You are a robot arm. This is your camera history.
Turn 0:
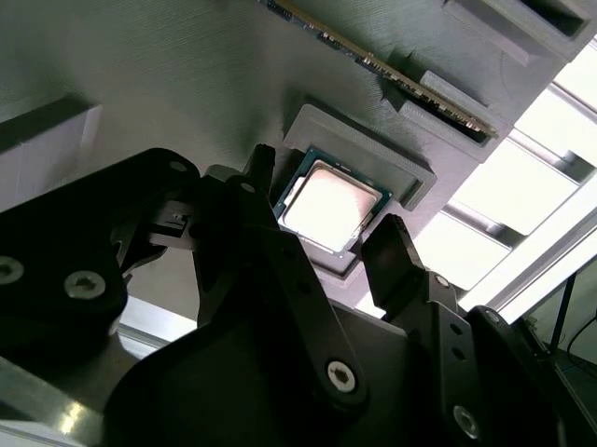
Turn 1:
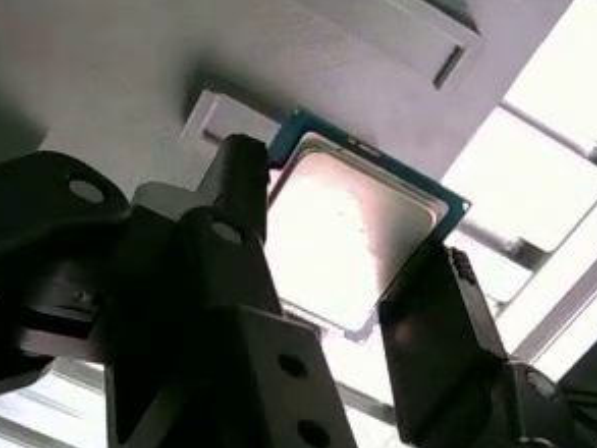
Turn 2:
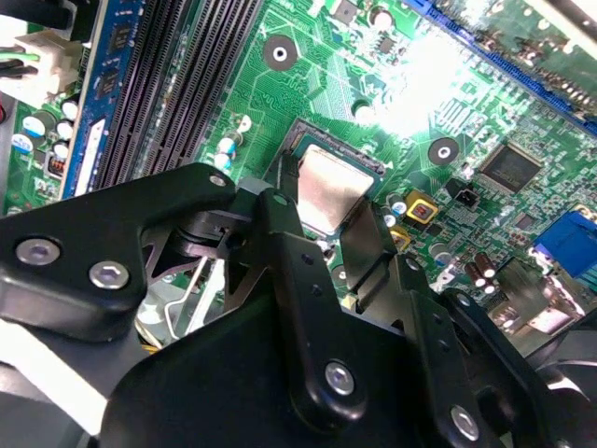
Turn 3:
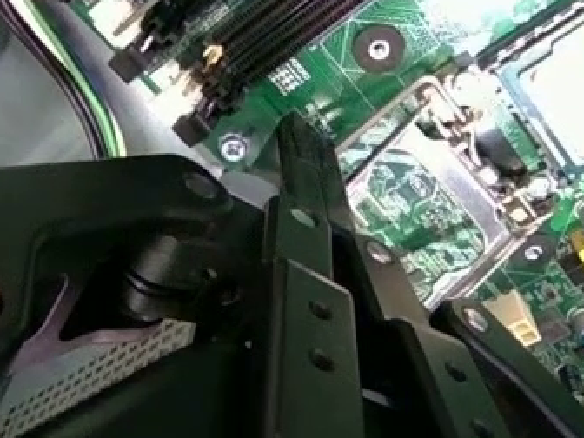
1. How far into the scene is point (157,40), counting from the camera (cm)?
Approximately 14.6 cm.
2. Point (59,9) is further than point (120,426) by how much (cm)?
Approximately 8.8 cm.
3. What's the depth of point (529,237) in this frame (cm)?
Approximately 19.5 cm.
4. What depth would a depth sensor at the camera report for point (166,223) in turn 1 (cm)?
Approximately 11.9 cm.
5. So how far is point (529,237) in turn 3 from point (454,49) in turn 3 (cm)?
Approximately 6.1 cm.
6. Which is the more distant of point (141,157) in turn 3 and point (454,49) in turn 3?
Point (454,49) in turn 3.
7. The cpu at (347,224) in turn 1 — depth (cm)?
Approximately 14.8 cm.
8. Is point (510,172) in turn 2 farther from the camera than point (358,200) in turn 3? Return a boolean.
False
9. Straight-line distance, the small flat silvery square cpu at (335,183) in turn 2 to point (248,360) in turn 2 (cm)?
Approximately 9.9 cm.
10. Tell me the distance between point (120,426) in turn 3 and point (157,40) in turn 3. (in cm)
Approximately 9.7 cm.
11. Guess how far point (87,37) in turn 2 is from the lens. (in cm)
Approximately 11.7 cm.
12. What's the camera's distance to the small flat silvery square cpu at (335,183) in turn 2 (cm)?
Approximately 15.3 cm.
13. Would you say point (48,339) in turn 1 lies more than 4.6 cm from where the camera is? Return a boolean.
True
